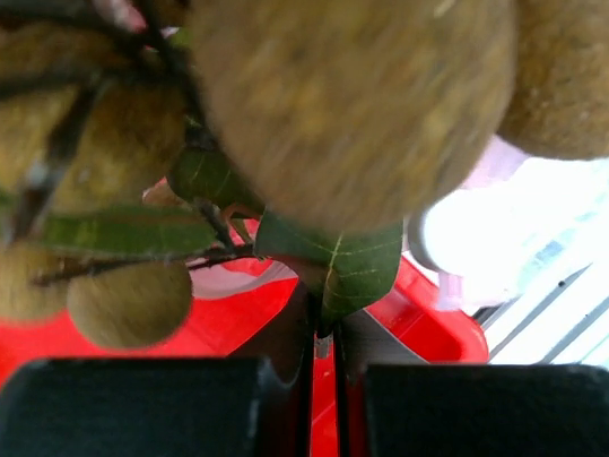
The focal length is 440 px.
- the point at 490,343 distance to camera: 0.292 meters
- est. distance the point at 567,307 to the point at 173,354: 0.271 meters
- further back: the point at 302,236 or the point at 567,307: the point at 567,307
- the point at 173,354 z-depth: 0.311 meters
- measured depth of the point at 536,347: 0.289 meters
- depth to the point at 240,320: 0.305 meters
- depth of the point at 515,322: 0.289 meters
